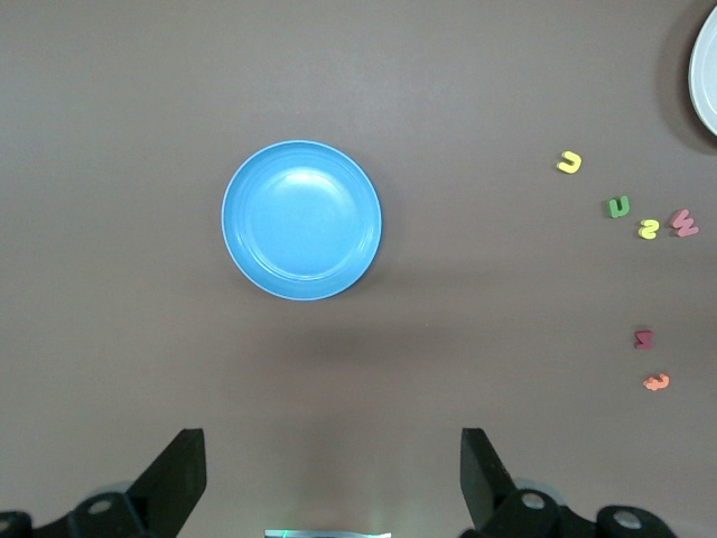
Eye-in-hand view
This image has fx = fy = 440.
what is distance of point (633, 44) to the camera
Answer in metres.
Around 0.505 metres

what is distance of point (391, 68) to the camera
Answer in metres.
Around 0.515 metres

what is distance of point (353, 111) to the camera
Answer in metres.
Around 0.526 metres

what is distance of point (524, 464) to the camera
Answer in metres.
Around 0.631 metres

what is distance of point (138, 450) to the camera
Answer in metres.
Around 0.634 metres

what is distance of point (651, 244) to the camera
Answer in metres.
Around 0.558 metres

